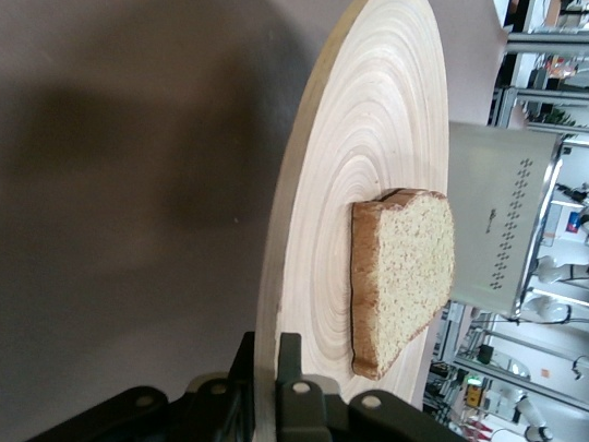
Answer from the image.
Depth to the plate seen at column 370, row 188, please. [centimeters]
25.6 centimeters

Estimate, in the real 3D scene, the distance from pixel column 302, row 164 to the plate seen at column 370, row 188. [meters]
0.127 meters

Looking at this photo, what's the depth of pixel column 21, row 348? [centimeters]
16.4 centimeters

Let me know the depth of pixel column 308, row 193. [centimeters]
19.4 centimeters

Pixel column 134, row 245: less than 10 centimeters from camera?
No

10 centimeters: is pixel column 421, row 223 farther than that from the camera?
Yes

